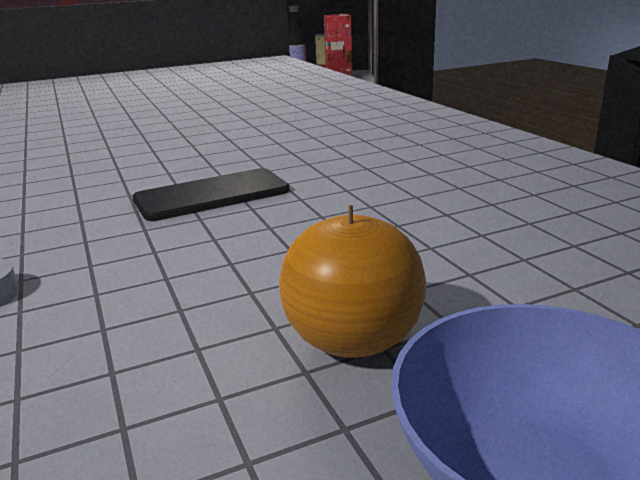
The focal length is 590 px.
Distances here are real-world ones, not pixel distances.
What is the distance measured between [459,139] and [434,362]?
1.649 feet

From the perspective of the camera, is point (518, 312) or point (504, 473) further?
point (518, 312)

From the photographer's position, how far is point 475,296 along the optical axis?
396 mm

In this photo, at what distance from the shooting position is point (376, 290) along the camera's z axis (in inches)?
11.76

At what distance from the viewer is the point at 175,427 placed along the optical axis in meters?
0.294

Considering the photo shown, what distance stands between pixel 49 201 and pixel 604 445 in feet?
1.748

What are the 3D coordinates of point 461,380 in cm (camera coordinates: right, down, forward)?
(6.9, 6.9, 29.0)

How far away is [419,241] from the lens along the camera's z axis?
476mm

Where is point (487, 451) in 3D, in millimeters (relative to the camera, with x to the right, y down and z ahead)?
(76, 95, 267)

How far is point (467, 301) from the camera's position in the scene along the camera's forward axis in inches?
15.38

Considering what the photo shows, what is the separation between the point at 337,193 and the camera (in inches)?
22.90

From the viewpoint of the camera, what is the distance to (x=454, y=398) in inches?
11.17

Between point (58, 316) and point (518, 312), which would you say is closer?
point (518, 312)

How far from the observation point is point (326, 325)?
305 mm

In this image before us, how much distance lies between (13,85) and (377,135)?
0.865 m

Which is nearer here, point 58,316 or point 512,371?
point 512,371

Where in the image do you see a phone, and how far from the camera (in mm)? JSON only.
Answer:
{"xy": [208, 194], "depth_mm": 570}

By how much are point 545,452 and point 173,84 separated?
3.470ft
